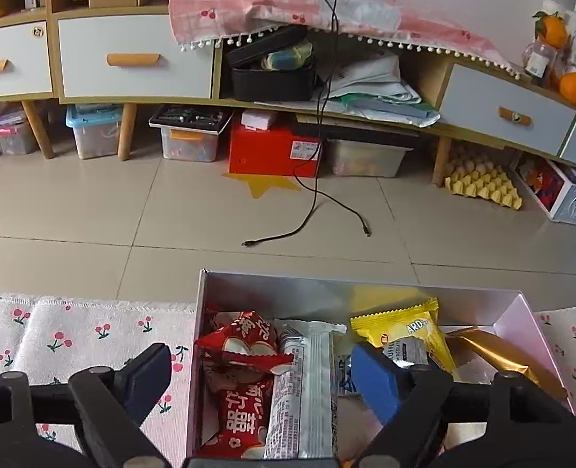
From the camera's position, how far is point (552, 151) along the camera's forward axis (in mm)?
1000

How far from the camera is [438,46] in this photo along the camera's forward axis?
0.805 m

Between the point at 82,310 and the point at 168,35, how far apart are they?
0.703 metres

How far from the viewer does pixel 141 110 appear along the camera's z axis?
0.952 meters

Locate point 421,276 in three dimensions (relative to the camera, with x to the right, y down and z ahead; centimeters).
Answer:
(29.1, 9.0, 82.9)

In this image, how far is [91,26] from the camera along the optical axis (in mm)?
706

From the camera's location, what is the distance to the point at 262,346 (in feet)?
0.694

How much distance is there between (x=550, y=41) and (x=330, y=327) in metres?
1.142

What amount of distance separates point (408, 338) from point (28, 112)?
102.6 cm

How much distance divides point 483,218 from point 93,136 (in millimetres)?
1083

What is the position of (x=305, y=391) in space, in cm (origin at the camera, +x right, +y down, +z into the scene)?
(0.9, 7.8, 18.8)

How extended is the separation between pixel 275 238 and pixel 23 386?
30.17 inches

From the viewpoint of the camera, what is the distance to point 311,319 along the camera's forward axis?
0.273 m

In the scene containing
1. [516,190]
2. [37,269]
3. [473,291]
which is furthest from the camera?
[516,190]

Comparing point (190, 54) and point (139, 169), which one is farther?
point (139, 169)

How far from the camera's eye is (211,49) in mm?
785

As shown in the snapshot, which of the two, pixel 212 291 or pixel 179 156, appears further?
pixel 179 156

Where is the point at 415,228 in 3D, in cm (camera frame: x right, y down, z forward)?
(31.3, -1.5, 94.7)

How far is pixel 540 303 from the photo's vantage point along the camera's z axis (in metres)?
0.835

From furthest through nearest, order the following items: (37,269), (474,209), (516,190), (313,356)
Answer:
1. (516,190)
2. (474,209)
3. (37,269)
4. (313,356)

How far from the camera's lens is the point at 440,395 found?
84 millimetres

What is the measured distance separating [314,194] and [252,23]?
1.415 ft

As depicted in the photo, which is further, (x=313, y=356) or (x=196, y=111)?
(x=196, y=111)
